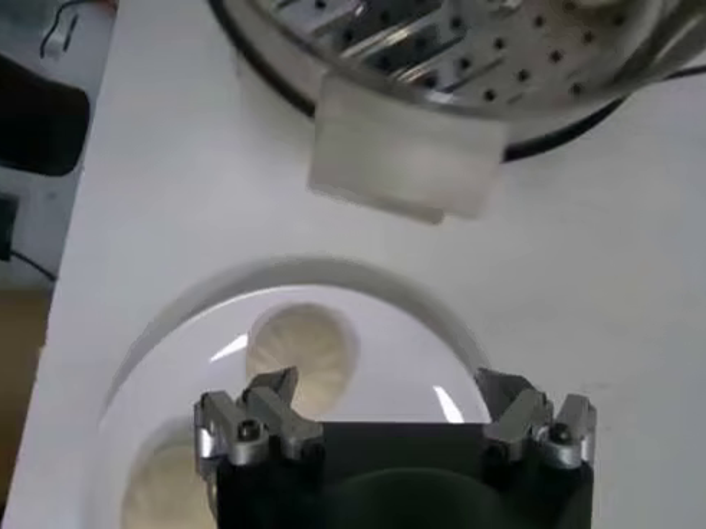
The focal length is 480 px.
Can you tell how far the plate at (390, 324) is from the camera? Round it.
about 0.38 metres

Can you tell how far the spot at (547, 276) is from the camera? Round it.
about 0.40 metres

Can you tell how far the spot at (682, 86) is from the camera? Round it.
about 0.43 metres

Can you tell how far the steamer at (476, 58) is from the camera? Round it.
about 0.27 metres

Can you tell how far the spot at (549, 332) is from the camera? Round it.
about 0.40 metres

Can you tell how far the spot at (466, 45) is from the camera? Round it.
about 0.27 metres

